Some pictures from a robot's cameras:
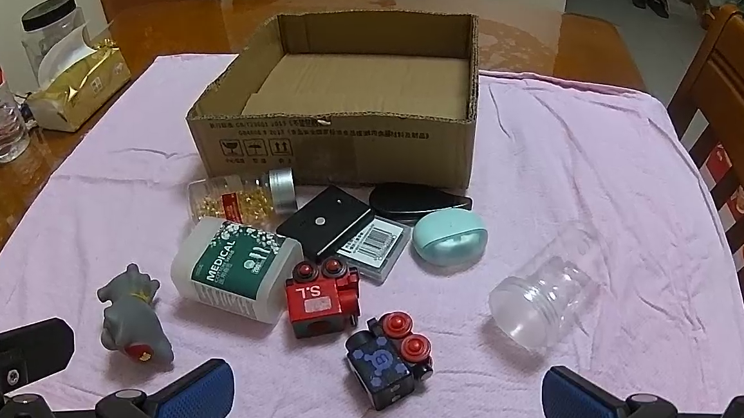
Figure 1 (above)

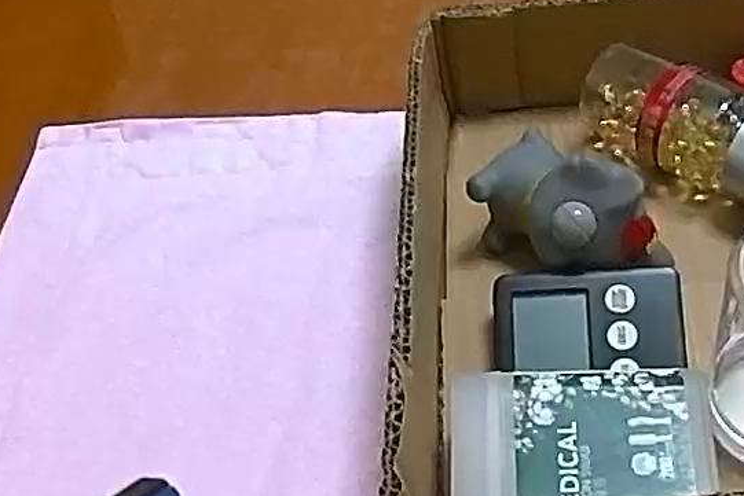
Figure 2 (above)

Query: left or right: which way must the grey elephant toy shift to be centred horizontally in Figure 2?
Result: Left
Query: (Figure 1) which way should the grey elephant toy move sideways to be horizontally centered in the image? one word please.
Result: Right
